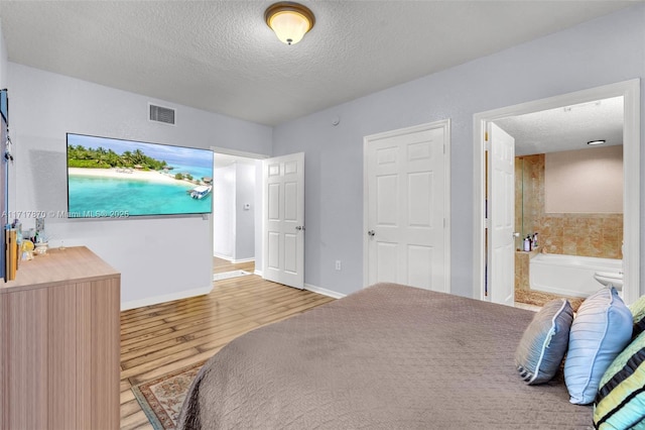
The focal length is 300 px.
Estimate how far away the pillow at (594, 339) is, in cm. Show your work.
Endpoints: (627, 305), (570, 402)
Actual size ≈ 33.5 cm
Apparent size = √((627 − 570)² + (402 − 305)²) = 113 px
Distance = focal length × actual size ÷ apparent size = 300 × 33.5 ÷ 113 = 88.9 cm
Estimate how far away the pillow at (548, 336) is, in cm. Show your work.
Endpoints: (562, 298), (527, 383)
Actual size ≈ 30.3 cm
Apparent size = √((562 − 527)² + (383 − 298)²) = 92 px
Distance = focal length × actual size ÷ apparent size = 300 × 30.3 ÷ 92 = 98.8 cm
